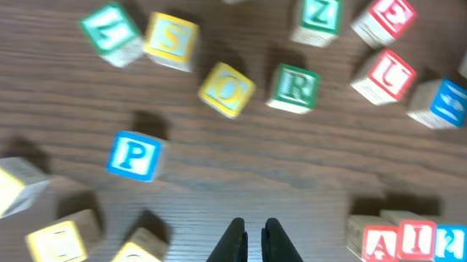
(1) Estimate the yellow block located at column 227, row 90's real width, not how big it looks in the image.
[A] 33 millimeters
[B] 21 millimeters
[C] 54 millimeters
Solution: [A]
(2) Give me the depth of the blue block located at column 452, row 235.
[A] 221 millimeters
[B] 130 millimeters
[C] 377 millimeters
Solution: [A]
